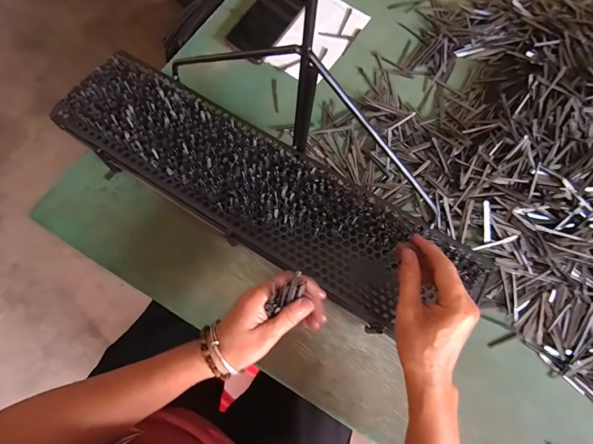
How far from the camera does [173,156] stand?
16.53 inches

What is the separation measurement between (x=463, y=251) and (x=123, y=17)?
5.720 ft

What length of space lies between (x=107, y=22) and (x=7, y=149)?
728 mm

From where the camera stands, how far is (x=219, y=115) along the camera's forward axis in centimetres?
44.9

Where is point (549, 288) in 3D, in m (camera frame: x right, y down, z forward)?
(0.356, 0.094, 0.458)

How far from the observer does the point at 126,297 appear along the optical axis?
3.490ft

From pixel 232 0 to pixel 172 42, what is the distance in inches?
5.78

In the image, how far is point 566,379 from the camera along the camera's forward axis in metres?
0.430

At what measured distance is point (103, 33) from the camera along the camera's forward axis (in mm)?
1469

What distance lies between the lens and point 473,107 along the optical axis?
21.76 inches

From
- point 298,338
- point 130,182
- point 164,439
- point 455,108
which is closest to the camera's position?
point 164,439

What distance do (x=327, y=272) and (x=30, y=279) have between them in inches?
44.20

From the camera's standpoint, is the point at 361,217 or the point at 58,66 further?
the point at 58,66

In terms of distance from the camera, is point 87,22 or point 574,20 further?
point 87,22

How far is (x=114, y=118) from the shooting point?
43.0 cm

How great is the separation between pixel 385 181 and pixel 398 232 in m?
0.129

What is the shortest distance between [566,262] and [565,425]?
8.33 inches

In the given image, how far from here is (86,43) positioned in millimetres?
1452

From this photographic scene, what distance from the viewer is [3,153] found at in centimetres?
114.0

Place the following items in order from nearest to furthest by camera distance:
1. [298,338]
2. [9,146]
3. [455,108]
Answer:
[298,338] < [455,108] < [9,146]

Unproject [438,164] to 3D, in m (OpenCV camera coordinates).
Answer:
(0.222, -0.090, 0.509)

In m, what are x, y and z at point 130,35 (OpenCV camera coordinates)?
(-0.779, -0.878, 1.528)

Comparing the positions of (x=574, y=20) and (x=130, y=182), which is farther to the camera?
(x=574, y=20)
